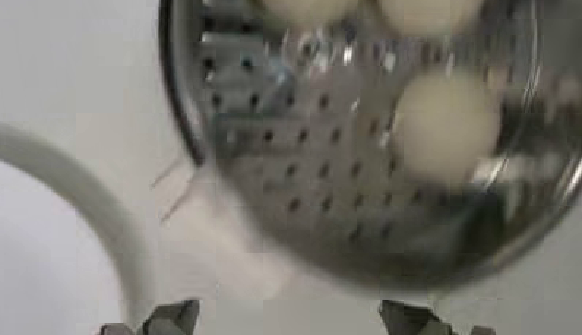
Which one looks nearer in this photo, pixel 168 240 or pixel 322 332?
pixel 168 240

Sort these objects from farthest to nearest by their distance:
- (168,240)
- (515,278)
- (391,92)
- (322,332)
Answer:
(515,278) → (322,332) → (168,240) → (391,92)

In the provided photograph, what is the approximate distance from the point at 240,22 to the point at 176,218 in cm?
21.2

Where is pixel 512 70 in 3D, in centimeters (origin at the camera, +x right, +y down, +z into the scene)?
(16.6, -7.2, 37.1)

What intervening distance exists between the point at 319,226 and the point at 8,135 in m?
0.270

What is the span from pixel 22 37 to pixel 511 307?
0.605 m

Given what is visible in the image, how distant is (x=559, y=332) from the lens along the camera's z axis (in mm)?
633

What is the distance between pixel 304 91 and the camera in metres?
0.326

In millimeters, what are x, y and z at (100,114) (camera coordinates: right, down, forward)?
(-167, -46, 413)

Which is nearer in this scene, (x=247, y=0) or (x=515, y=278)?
(x=247, y=0)

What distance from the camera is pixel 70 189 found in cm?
41.1

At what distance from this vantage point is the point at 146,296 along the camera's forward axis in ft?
1.456

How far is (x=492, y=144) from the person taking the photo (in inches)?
13.22

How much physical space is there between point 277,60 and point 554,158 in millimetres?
204

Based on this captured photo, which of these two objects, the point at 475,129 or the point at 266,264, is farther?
the point at 266,264

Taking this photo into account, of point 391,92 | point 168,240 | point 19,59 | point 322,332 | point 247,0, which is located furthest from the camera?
point 322,332

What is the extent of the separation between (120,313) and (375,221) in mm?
248

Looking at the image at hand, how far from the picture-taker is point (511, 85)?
1.223ft

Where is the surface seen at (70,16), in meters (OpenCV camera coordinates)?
(-0.184, -0.125, 0.396)

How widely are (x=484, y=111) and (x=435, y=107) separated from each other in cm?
3.5

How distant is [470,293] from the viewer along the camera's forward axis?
0.573 metres

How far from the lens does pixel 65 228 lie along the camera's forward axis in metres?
0.388

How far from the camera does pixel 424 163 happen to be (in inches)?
12.87
